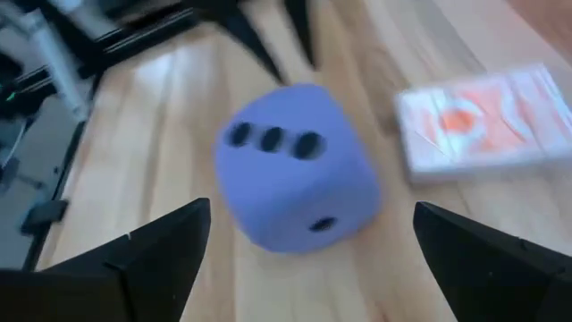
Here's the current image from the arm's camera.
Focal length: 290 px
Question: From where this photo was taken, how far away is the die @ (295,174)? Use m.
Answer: 0.142 m

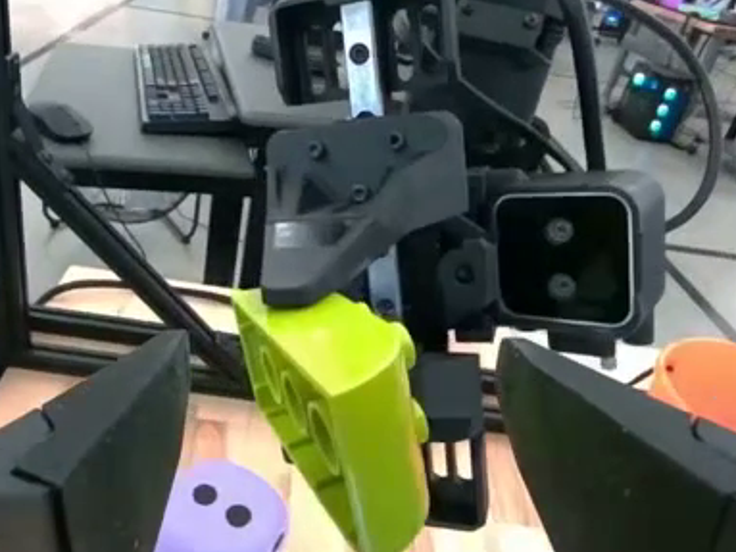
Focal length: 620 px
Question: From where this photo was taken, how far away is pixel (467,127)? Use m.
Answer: 0.261 m

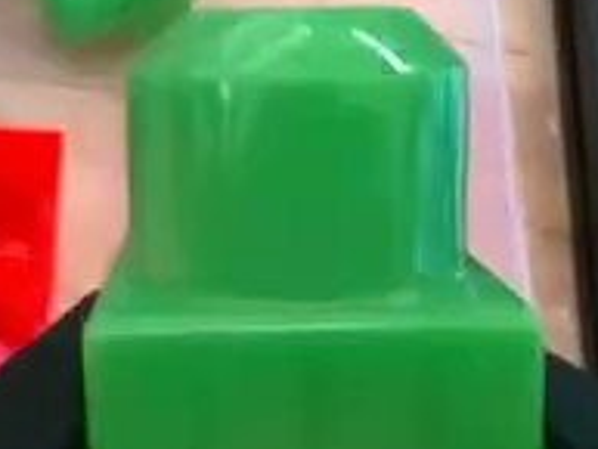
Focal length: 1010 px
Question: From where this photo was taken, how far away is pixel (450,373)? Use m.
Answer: 0.072 m

